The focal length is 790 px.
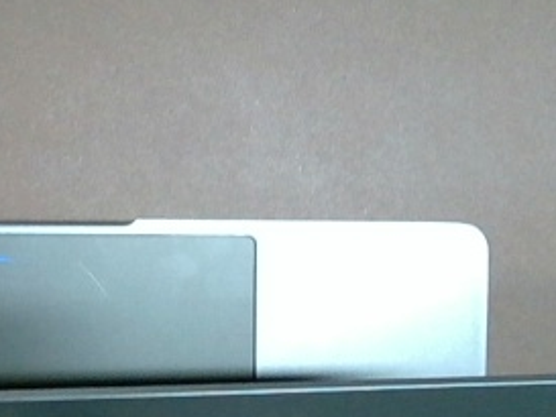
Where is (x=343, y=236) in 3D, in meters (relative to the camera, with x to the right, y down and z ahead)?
(0.021, 0.010, 0.274)

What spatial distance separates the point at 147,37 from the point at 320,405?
5.86 inches

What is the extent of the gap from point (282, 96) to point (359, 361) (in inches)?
3.68

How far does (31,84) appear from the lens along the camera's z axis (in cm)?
24.7

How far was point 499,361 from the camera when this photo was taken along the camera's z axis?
0.295 metres

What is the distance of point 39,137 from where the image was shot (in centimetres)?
24.7

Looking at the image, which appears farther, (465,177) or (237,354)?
(465,177)

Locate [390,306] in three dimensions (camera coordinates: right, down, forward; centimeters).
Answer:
(3.7, 3.4, 27.8)

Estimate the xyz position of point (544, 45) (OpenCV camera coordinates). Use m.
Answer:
(0.094, -0.058, 0.308)

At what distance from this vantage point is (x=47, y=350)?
0.782 ft

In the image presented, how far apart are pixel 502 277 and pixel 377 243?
51 mm

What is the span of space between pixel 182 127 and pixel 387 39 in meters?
0.080

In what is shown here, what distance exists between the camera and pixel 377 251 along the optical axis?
27.8 cm

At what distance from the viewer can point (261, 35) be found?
0.273 meters

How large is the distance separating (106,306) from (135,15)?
95 millimetres

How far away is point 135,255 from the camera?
0.820 ft

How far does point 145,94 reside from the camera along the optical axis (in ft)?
0.851

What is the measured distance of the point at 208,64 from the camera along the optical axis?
0.267 meters

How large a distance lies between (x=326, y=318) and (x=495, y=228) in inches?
2.86

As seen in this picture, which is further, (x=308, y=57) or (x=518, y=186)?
(x=518, y=186)

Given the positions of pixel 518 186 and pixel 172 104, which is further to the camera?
pixel 518 186
